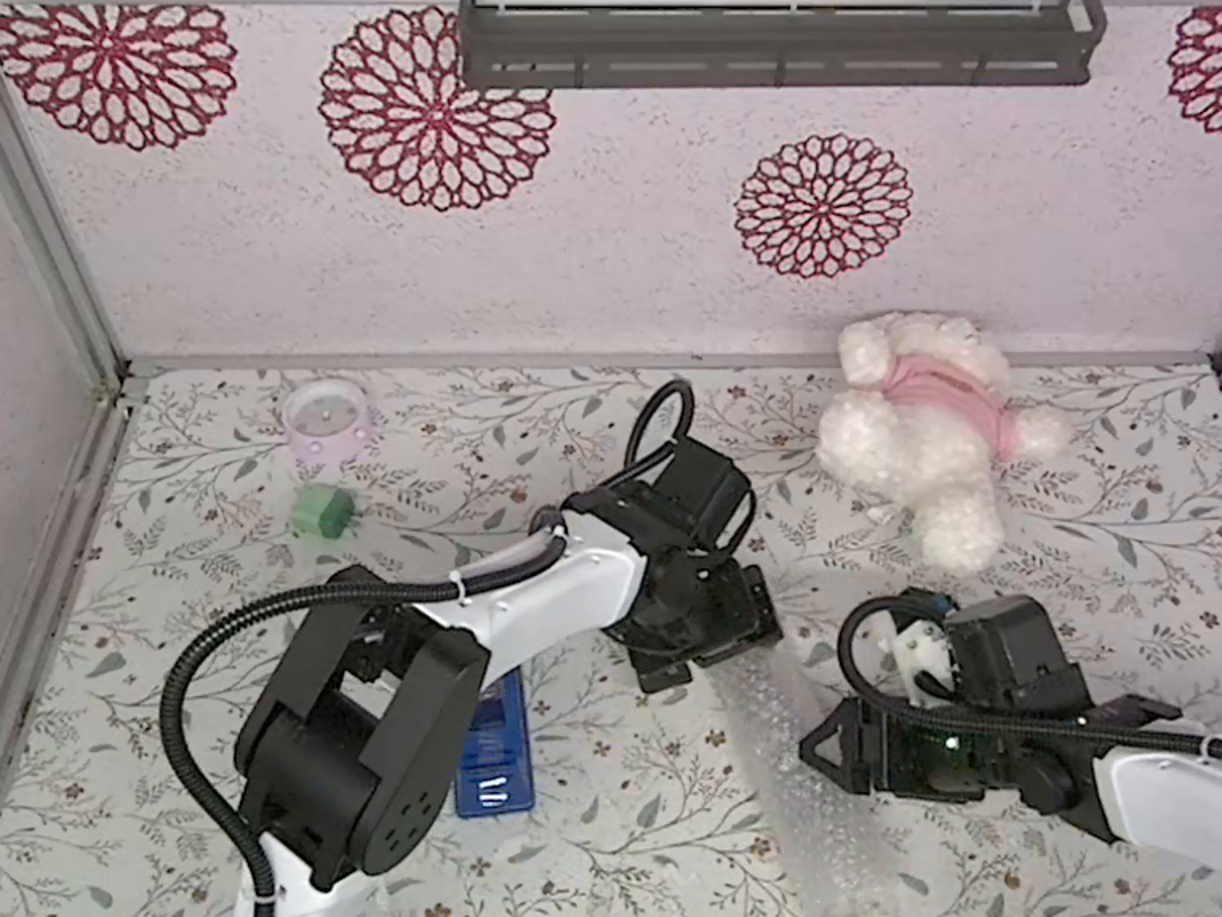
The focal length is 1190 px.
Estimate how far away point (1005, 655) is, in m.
0.727
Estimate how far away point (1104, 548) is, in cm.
109.7
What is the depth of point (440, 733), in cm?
56.1
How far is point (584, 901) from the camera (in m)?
0.884
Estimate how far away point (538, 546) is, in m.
0.681
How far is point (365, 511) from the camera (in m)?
1.120
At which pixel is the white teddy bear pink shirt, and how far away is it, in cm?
(925, 442), 105.4 cm
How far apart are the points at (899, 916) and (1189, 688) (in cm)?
33.5
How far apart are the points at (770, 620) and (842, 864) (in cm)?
18.3
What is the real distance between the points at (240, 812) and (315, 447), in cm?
58.2
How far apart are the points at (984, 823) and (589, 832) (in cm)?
30.6
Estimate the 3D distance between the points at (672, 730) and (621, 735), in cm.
4.2
